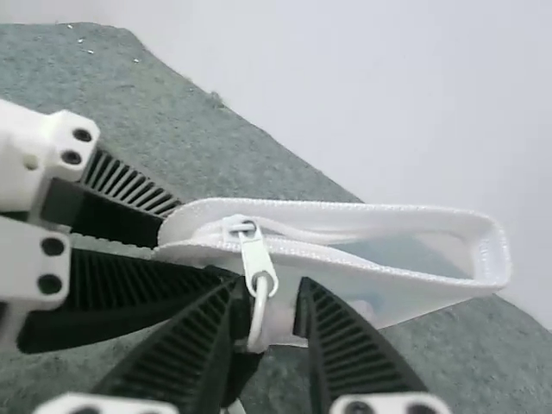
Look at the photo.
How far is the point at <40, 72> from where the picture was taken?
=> ~0.478 m
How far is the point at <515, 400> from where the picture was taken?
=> ~0.339 m
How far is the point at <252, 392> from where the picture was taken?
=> ~0.273 m
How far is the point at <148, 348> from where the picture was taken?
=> ~0.092 m
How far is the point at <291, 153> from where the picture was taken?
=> ~0.542 m
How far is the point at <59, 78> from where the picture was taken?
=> ~0.482 m
